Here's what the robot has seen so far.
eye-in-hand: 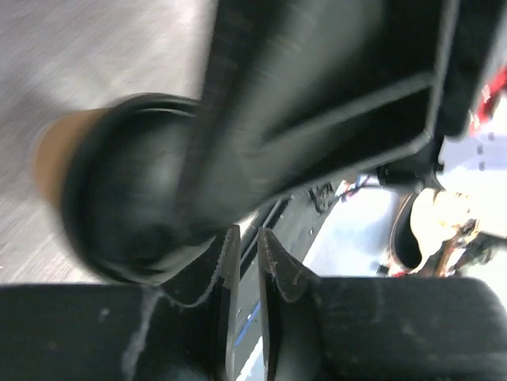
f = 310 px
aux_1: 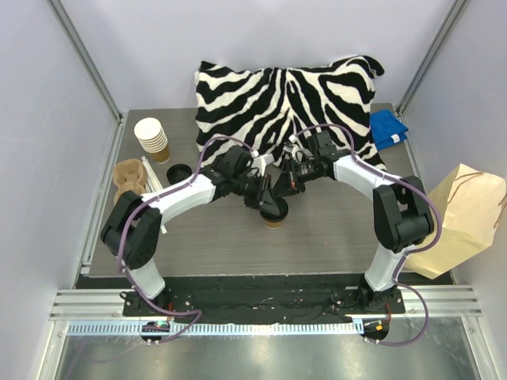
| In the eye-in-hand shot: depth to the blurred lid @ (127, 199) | 0.11 metres |
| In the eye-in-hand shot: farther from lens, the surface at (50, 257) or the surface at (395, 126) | The surface at (50, 257) |
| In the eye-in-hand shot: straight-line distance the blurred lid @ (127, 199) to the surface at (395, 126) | 0.09 metres |
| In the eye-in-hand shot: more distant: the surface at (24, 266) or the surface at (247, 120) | The surface at (24, 266) |
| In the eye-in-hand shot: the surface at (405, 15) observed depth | 0.07 metres |
